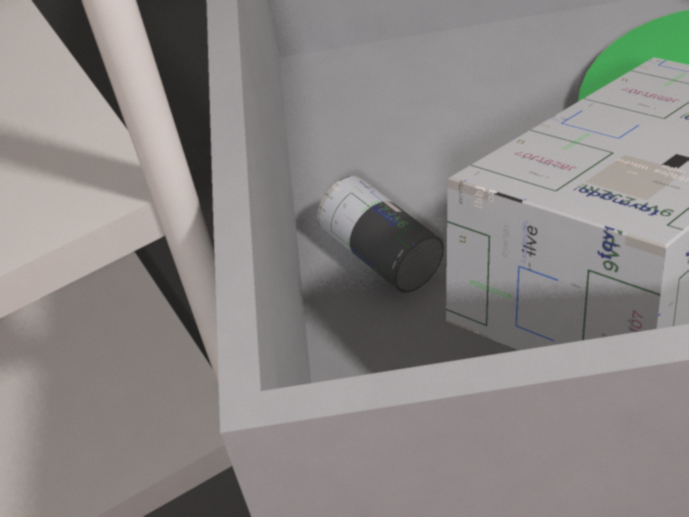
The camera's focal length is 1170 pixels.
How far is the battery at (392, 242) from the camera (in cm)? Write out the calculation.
Actual span ~ 6.9 cm
Edge pixels: (328, 190), (433, 275)
Span in the image = sqrt((433 - 328)**2 + (275 - 190)**2) = 135 px
Distance from the camera = focal length * actual span / span in the image = 1170 * 6.9 / 135 = 59.8 cm
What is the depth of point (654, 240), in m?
0.403
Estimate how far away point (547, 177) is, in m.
0.449
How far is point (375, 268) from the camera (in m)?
0.575
